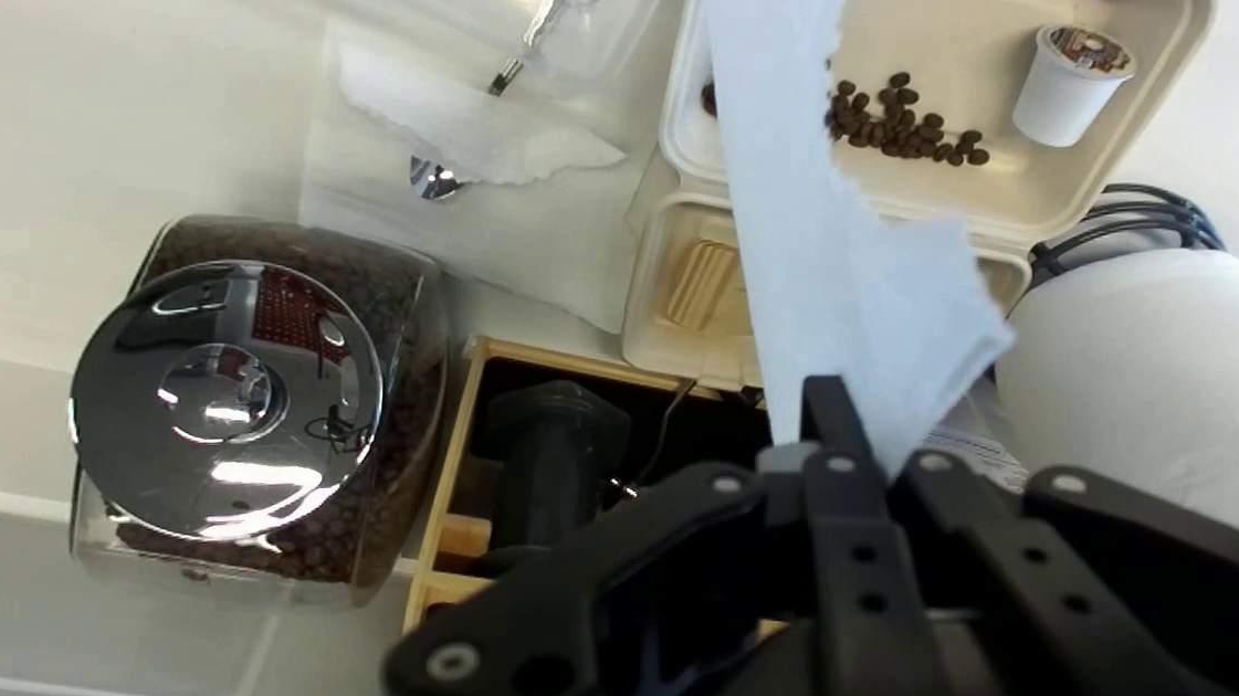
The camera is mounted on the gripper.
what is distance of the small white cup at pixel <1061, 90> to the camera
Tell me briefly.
Estimated at 16 inches.
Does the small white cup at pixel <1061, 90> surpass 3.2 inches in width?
No
